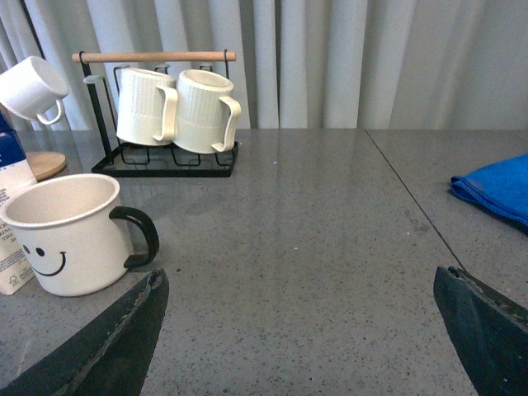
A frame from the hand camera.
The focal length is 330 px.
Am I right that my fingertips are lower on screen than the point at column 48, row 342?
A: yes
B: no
B: no
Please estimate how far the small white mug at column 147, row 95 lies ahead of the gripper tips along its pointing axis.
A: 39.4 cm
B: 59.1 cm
A: 39.4 cm
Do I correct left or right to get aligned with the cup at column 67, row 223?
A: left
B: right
A: left
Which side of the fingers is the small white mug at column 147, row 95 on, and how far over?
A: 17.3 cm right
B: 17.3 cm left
B: 17.3 cm left
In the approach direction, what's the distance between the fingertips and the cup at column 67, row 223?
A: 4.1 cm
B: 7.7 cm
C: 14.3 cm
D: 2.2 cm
C: 14.3 cm
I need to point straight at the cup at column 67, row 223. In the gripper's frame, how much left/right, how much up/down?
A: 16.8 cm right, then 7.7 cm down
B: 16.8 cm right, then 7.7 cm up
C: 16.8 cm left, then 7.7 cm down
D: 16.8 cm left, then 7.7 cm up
C: 16.8 cm left, then 7.7 cm down
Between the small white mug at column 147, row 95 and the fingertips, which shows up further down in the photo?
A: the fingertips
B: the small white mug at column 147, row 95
A: the fingertips
